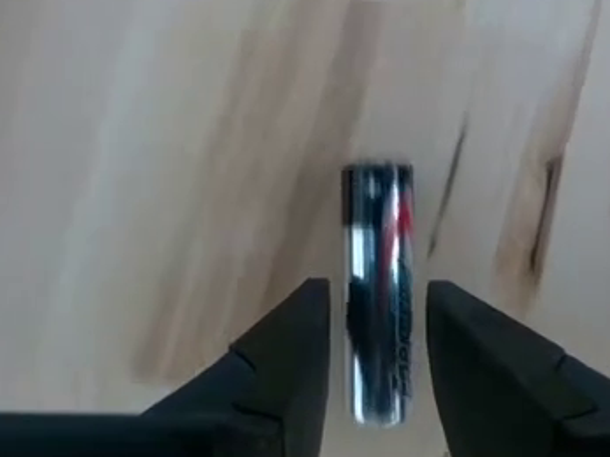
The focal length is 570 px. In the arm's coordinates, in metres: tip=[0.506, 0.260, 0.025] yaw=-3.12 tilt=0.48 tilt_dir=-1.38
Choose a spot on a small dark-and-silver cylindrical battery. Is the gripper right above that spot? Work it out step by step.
Small dark-and-silver cylindrical battery: pixel (378, 180)
Spot straight below the gripper: (383, 310)
Error right in the image ≈ 0.000 m
Error up in the image ≈ 0.025 m
Image right, in the arm's axes = (cos(yaw), sin(yaw)) = (cos(-3.12), sin(-3.12)) = (-1.000, -0.022)
Image up, in the arm's axes = (-sin(yaw), cos(yaw)) = (0.022, -1.000)
Move = error right * image right + error up * image up = 0.000 * (-1.000, -0.022) + 0.025 * (0.022, -1.000) = (0.001, -0.025) m
Goal = tip + move = (0.506, 0.260) + (0.001, -0.025) = (0.507, 0.235) m
Length of the move = sqrt(0.001^2 + (-0.025)^2) = 0.025 m
Lined up (within 0.02 m)? 0.025 >= 0.02, so no
